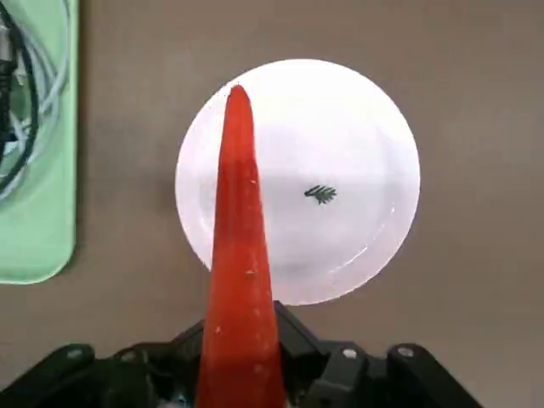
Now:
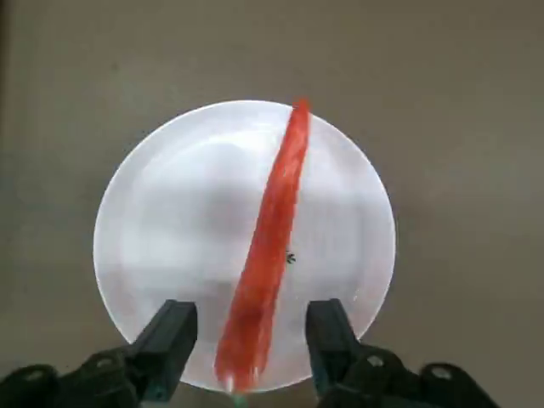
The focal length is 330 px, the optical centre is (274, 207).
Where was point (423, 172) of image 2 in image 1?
[438, 117]
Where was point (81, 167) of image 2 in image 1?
[154, 131]
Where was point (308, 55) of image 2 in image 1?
[336, 22]
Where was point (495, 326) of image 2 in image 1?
[504, 246]
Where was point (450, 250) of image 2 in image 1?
[463, 183]
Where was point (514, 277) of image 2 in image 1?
[518, 203]
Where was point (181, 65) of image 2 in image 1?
[231, 38]
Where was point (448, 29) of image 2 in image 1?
out of view
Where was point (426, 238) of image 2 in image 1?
[442, 174]
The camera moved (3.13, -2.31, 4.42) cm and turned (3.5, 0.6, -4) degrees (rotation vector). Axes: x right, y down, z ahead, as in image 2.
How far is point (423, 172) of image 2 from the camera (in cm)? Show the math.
Match in image 1: (438, 117)
Lens distortion: small
With the camera's turn undone = (438, 117) rotated by (-3.5, -0.6, 4) degrees = (437, 150)
Disparity in y = 150 - 172 = -22 px
Pixels from centre = 150 - 207 = -57 px
Depth = (focal length * move down - pixels from centre * move ahead) / disparity = (330 * (-2.31) - (-57) * 4.42) / (-22) = (-762.3 - (-251.94)) / (-22) = -510.36 / (-22) = 23.2 cm
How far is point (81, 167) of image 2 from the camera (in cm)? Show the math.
Match in image 1: (154, 131)
Lens distortion: small
With the camera's turn undone = (154, 131) rotated by (-3.5, -0.6, 4) degrees = (156, 144)
Disparity in x = 156 - 81 = 75 px
Pixels from centre = 156 - 274 = -118 px
Depth = (focal length * move right - pixels from centre * move ahead) / disparity = (330 * 3.13 - (-118) * 4.42) / 75 = (1032.9 - (-521.56)) / 75 = 1554.46 / 75 = 20.7 cm
